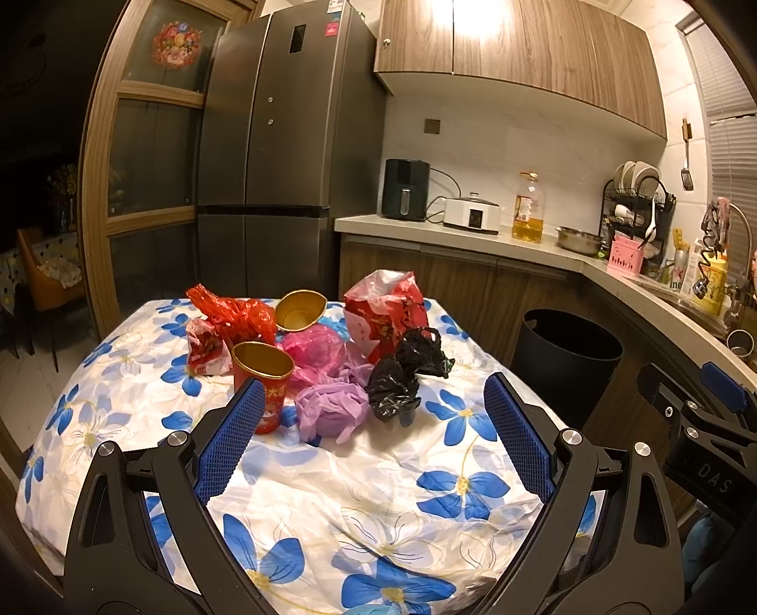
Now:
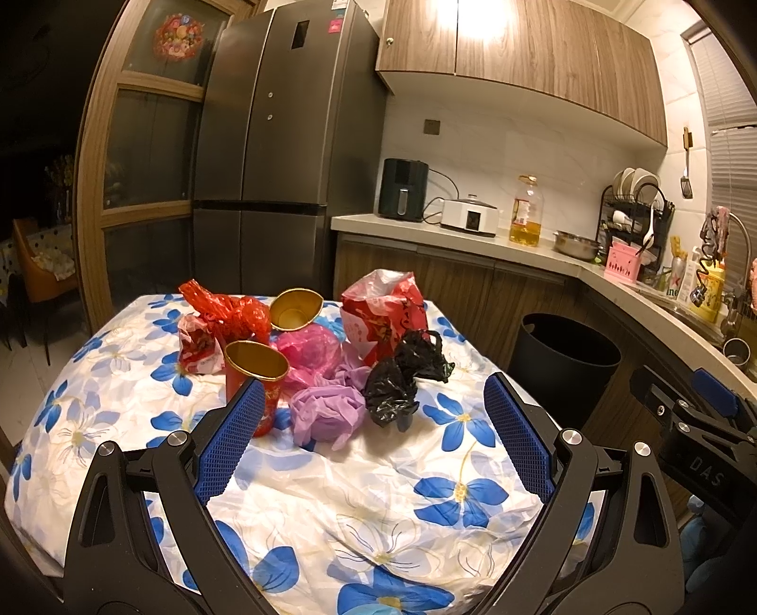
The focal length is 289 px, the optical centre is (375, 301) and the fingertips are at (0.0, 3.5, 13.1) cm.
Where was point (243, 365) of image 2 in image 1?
[251, 365]
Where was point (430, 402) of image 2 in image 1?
[432, 398]
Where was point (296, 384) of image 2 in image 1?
[302, 382]
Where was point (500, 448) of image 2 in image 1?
[501, 444]
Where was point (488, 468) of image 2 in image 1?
[489, 462]
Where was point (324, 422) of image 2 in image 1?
[329, 417]
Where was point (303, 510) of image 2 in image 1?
[309, 503]
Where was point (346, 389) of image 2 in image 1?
[349, 386]
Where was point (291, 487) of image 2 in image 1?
[297, 481]
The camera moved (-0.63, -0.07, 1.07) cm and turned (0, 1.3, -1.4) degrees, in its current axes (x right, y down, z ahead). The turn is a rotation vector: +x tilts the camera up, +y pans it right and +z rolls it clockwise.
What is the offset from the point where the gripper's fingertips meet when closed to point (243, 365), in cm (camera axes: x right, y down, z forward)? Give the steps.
Match in image 1: (251, 365)
Lens distortion: small
Corrected for the turn = (251, 365) rotated by (0, -1.3, 1.4) degrees = (242, 362)
Disparity in y = 362 - 365 = -3 px, too small to triangulate
Depth ~ 29.0 cm
Right of the camera ~ -14.5 cm
Down from the camera ~ 7.0 cm
Offset = (right, down, depth) - fingertips = (-14.5, 7.0, 29.0) - (0.0, 3.5, 13.1) = (-14.5, 3.5, 15.9) cm
Between the fingers? no
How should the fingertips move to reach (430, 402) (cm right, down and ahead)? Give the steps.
Match in image 1: (432, 398)
Lens distortion: small
Corrected for the turn = (432, 398) rotated by (0, -1.3, 1.4) degrees = (423, 399)
Disparity in x = 423 - 430 = -7 px, too small to triangulate
Depth ~ 36.7 cm
Right of the camera ~ 7.4 cm
Down from the camera ~ 13.6 cm
Offset = (right, down, depth) - fingertips = (7.4, 13.6, 36.7) - (0.0, 3.5, 13.1) = (7.4, 10.1, 23.6) cm
Between the fingers? no
